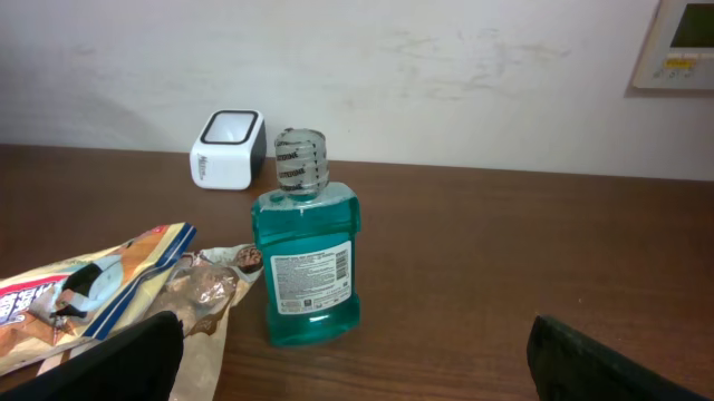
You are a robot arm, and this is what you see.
Operator: Measured from the camera, is the spot at pixel (681,174) farther than the spot at pixel (319,351)? (yes/no)
Robot: yes
Operator: For this image, determine the depth of the spot at pixel (359,120). In millimetres, please. No need to be exact.
Robot: 607 mm
Operator: Give me the difference in range between the spot at pixel (249,169) and the spot at pixel (248,350), the first being farther. In millimetres, please. No need to be exact.
Robot: 230 mm
Operator: Calculate the distance from the spot at pixel (249,169) to the spot at pixel (681,174). In millimetres, please. No need to be exact.
Robot: 682 mm
Operator: Which one is deeper in the image, the spot at pixel (196,31) or the spot at pixel (37,221)?
Robot: the spot at pixel (196,31)
